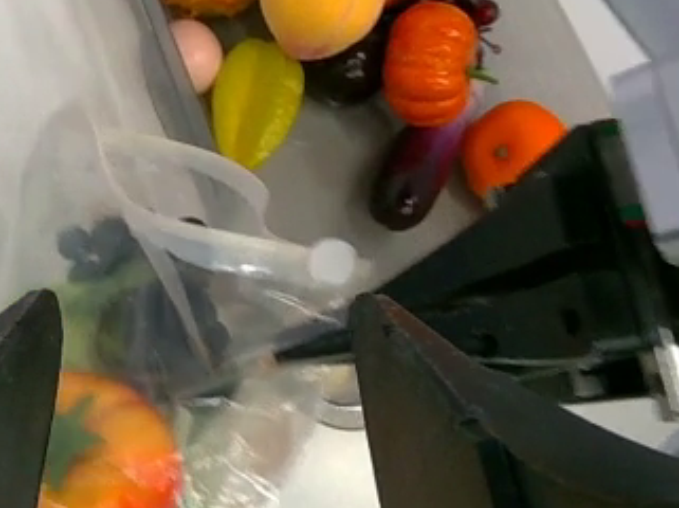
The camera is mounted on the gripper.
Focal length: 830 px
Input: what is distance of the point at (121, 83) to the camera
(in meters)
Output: The camera is 0.557 m from the point at (121, 83).
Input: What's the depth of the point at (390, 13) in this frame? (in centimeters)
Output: Roughly 57.7 cm.
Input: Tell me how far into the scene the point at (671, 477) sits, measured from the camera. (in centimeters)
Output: The point at (671, 477) sits about 7.8 cm away.
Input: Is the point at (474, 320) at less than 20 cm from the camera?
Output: No.
